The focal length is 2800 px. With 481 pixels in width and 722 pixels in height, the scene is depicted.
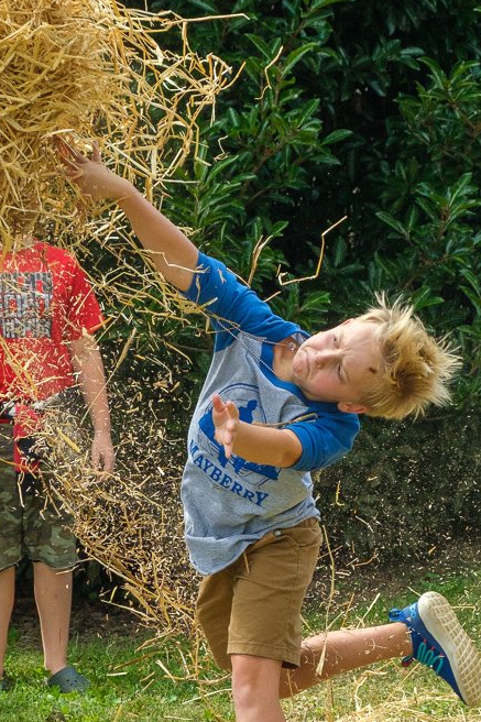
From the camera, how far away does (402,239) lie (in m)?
14.2

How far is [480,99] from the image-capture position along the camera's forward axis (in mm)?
13491

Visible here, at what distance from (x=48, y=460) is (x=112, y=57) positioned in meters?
3.40

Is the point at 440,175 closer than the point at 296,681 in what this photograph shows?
No

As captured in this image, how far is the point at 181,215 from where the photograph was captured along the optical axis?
467 inches

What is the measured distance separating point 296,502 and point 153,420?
521cm

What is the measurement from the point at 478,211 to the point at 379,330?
747cm

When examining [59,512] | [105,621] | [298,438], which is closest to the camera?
[298,438]

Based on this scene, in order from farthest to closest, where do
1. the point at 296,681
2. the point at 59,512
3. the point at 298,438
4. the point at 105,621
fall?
the point at 105,621 → the point at 59,512 → the point at 296,681 → the point at 298,438

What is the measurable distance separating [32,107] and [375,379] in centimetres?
113

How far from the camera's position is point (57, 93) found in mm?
7070

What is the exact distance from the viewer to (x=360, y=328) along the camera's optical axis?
23.8 feet

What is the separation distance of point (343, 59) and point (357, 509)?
87.5 inches

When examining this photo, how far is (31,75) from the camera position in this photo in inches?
272

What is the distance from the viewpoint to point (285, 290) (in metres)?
13.4

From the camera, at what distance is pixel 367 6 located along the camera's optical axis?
13981 mm

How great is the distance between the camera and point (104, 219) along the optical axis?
817 centimetres

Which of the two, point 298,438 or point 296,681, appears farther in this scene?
point 296,681

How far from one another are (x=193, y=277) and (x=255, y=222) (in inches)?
197

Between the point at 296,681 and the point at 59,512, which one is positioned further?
the point at 59,512

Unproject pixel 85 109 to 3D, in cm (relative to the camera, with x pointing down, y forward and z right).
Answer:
(-65, 727, -40)

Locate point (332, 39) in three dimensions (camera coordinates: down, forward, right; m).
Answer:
(-1.60, 13.97, 0.46)

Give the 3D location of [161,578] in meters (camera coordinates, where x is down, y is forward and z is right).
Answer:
(0.88, 11.34, -0.32)
